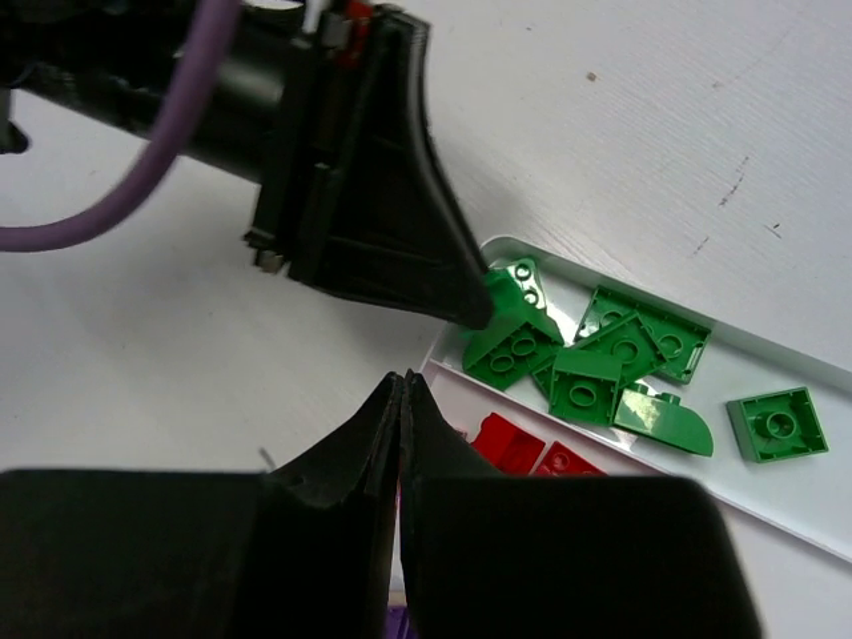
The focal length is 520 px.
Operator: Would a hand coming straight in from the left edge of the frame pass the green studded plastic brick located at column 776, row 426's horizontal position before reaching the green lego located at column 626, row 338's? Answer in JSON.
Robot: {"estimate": "no"}
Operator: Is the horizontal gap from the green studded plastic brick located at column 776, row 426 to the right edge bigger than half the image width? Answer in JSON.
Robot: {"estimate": "no"}
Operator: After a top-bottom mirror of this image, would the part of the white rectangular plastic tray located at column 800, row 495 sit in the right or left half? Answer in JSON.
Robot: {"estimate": "right"}
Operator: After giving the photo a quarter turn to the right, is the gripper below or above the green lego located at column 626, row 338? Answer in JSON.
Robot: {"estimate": "above"}
